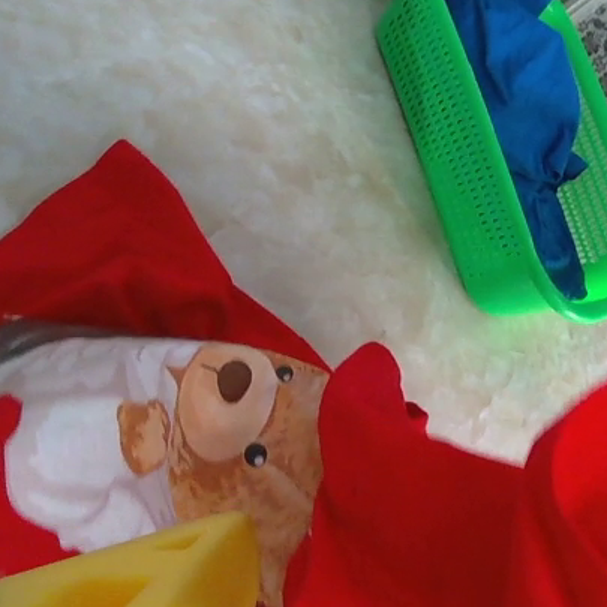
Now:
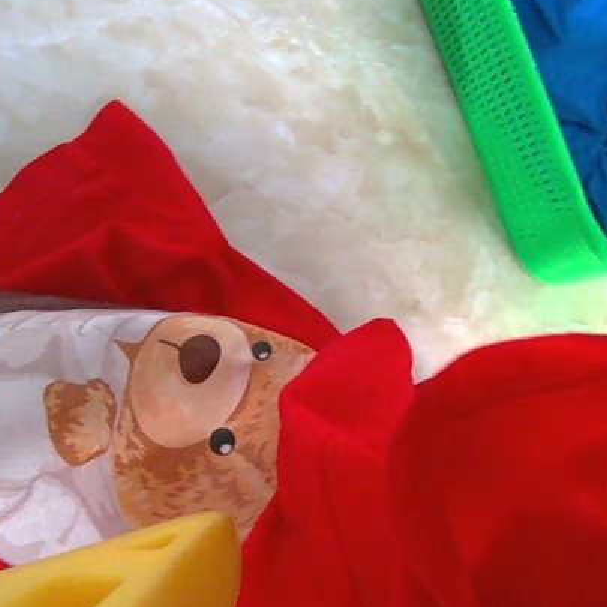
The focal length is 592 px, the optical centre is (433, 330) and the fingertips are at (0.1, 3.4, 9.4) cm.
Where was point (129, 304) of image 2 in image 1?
[143, 332]
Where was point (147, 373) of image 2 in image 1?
[191, 395]
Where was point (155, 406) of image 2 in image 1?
[199, 424]
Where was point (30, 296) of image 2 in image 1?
[63, 324]
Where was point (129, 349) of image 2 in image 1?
[177, 374]
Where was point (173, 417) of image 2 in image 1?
[213, 433]
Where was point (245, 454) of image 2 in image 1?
[276, 465]
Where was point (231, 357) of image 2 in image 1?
[260, 380]
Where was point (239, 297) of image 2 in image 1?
[238, 325]
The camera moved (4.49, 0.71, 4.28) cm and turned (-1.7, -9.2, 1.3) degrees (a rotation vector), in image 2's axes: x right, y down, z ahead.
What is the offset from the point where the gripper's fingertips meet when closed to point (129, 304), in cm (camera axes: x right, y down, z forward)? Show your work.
Match in image 1: (143, 332)
Lens distortion: small
Corrected for the turn = (143, 332) rotated by (1.7, 9.2, -1.3) degrees = (253, 320)
Disparity in x = 253 - 129 = 124 px
Pixels from centre = 253 - 433 = -180 px
Depth = (focal length * move right - pixels from centre * move ahead) / disparity = (592 * 4.49 - (-180) * 4.28) / 124 = (2658.08 - (-770.4)) / 124 = 3428.48 / 124 = 27.6 cm
Right of the camera ≈ -14.3 cm
Down from the camera ≈ -1.2 cm
From the fingertips = (right, down, depth) - fingertips = (-14.3, -1.2, 27.6) - (0.1, 3.4, 9.4) = (-14.4, -4.6, 18.2) cm
Between the fingers? no
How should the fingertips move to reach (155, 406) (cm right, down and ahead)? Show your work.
Match in image 1: (199, 424)
Lens distortion: small
Corrected for the turn = (199, 424) rotated by (1.7, 9.2, -1.3) degrees = (306, 406)
Disparity in x = 306 - 155 = 151 px
Pixels from centre = 306 - 433 = -127 px
Depth = (focal length * move right - pixels from centre * move ahead) / disparity = (592 * 4.49 - (-127) * 4.28) / 151 = (2658.08 - (-543.56)) / 151 = 3201.64 / 151 = 21.2 cm
Right of the camera ≈ -10.1 cm
Down from the camera ≈ 2.8 cm
From the fingertips = (right, down, depth) - fingertips = (-10.1, 2.8, 21.2) - (0.1, 3.4, 9.4) = (-10.2, -0.6, 11.8) cm
Between the fingers? no
